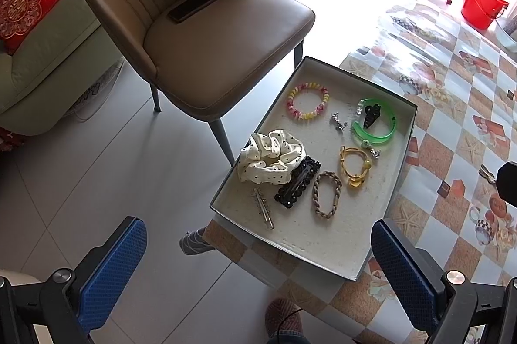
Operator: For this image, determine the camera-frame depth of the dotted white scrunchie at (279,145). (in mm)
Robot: It's roughly 368 millimetres from the lens.
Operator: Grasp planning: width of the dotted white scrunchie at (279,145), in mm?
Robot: Something like 90 millimetres.
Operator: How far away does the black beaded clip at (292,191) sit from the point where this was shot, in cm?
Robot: Around 36 centimetres.
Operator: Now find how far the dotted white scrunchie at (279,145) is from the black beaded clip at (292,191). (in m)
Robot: Just about 0.06 metres.
